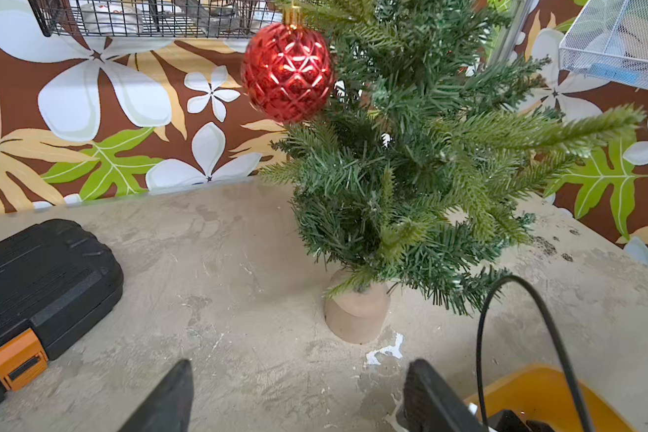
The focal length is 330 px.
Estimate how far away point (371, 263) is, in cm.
23.9
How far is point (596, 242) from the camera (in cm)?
63.4
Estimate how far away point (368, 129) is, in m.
0.262
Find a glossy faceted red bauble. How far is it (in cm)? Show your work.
Location: (285, 68)
Endpoints: (242, 72), (333, 72)
Size in the image = 333 - 242 = 91 px
True size ≈ 5.4 cm
Distance = focal length · true size / size in the image = 330 · 5.4 / 91 = 19.6 cm
